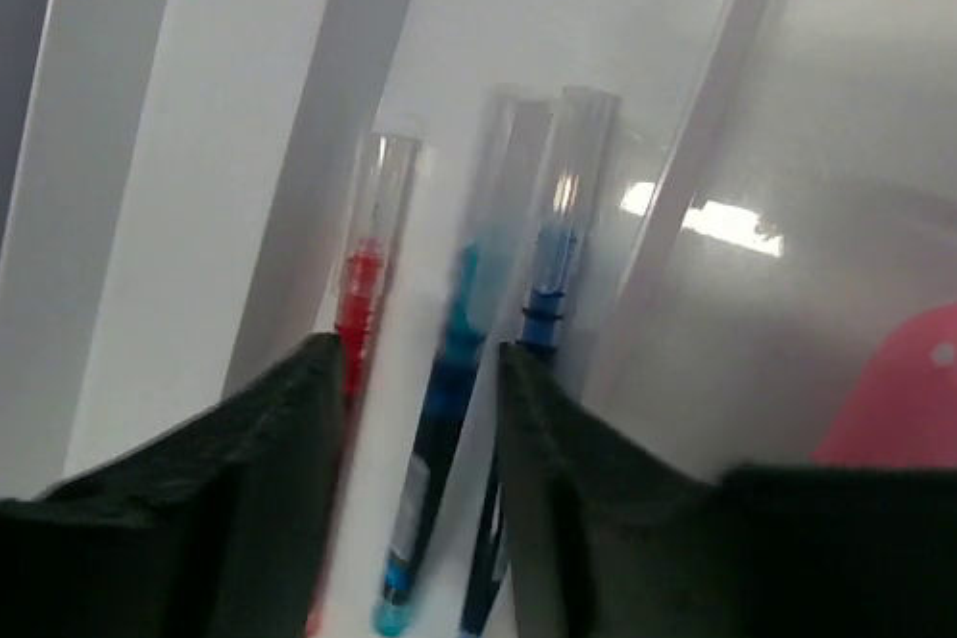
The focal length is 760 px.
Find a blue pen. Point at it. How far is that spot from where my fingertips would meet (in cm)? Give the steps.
Where the fingertips would meet: pixel (415, 358), depth ≈ 14.9 cm
Blue pen: pixel (519, 118), depth ≈ 17.3 cm
Ahead = object depth − fingertip depth = 17.3 − 14.9 = 2.4 cm
Right of the fingertips ≈ 2.3 cm
Down from the fingertips ≈ -5.2 cm
Distance = √(ahead² + right² + down²) = √(2.4² + 2.3² + (-5.2)²) = 6.2 cm
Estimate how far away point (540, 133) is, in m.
0.171
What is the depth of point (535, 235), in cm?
17.1
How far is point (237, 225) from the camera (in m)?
0.211
